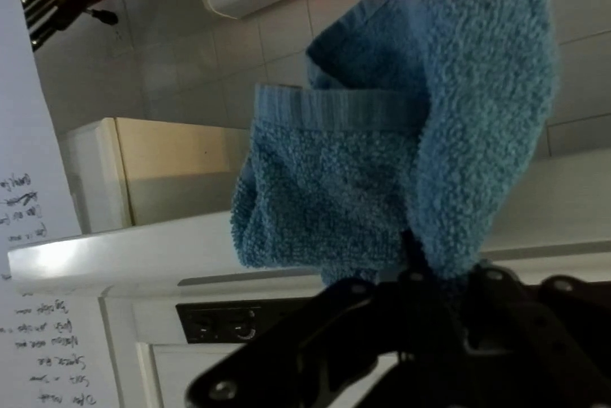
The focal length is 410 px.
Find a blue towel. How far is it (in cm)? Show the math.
Location: (357, 181)
Endpoints: (250, 143), (537, 143)
Size in pixels = 537 − 250 = 287 px
True size ≈ 10.0 cm
Distance = focal length × true size / size in pixels = 410 × 10.0 / 287 = 14.3 cm
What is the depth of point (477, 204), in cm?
12.0
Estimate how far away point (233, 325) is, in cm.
45.9
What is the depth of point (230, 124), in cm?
83.7
